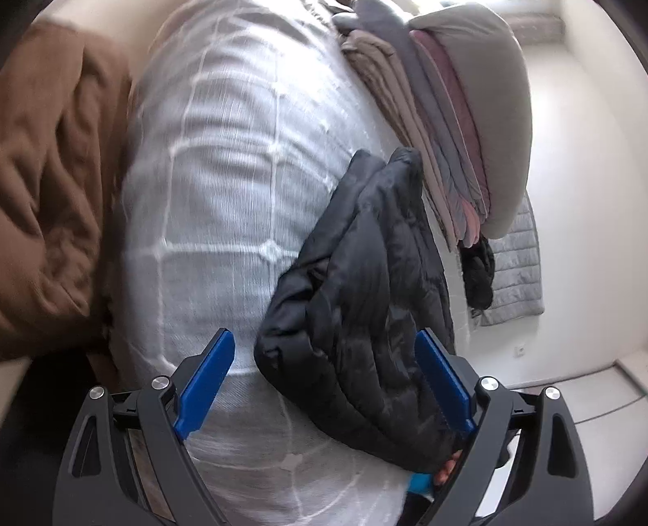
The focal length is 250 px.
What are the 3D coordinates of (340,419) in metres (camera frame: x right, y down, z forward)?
(0.011, 0.100, 0.140)

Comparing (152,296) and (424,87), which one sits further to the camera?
(424,87)

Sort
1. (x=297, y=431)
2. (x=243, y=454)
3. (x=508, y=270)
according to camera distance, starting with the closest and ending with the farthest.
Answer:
(x=243, y=454)
(x=297, y=431)
(x=508, y=270)

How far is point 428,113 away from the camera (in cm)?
54.3

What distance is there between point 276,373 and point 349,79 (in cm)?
52.0

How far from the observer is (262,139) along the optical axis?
0.525 feet

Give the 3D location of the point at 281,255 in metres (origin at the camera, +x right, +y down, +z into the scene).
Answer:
(-0.027, -0.005, 0.159)

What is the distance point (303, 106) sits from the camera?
0.212 m

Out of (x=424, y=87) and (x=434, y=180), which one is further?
(x=434, y=180)

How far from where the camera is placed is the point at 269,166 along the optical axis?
0.163 m

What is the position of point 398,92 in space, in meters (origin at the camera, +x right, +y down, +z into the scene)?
(0.177, -0.405, 0.485)

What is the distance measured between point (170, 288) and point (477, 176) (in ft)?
2.771

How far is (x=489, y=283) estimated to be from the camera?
1.255 meters

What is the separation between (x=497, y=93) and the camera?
0.405 meters

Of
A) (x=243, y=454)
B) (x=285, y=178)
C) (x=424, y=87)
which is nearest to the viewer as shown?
(x=243, y=454)

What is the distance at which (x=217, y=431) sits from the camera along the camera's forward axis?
0.368 ft

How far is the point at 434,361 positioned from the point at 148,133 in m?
0.219

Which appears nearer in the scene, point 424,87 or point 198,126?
point 198,126

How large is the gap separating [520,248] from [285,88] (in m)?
2.085

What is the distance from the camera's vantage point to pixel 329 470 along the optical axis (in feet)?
0.511

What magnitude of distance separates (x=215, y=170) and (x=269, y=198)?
0.137 ft

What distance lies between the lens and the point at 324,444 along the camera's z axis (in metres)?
0.158

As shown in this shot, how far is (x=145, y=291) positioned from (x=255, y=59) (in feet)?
0.665
